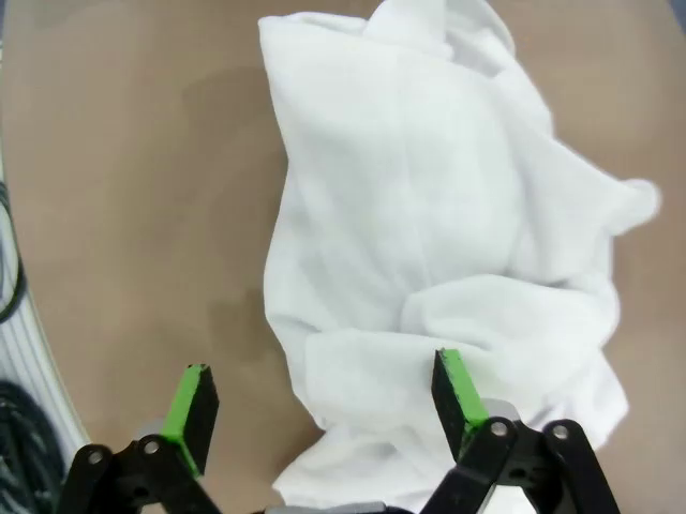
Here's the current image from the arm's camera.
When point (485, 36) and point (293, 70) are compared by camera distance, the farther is point (485, 36).
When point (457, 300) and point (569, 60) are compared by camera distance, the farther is point (569, 60).
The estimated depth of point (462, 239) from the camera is 163 millimeters.
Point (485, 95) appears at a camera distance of 159 millimeters.
